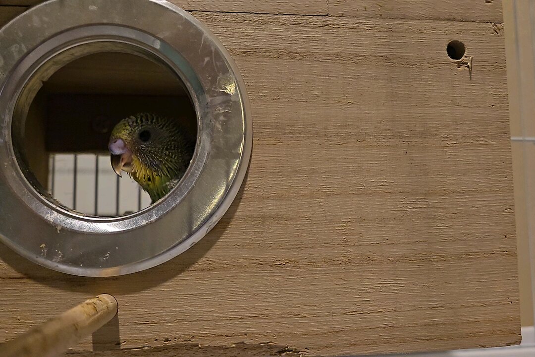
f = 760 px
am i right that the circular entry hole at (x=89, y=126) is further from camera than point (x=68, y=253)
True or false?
True.
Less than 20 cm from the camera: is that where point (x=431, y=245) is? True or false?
True.
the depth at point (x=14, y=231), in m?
It's about 0.153 m away.
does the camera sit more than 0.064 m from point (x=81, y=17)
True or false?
True.
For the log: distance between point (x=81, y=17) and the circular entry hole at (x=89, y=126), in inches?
About 2.2 in apart.
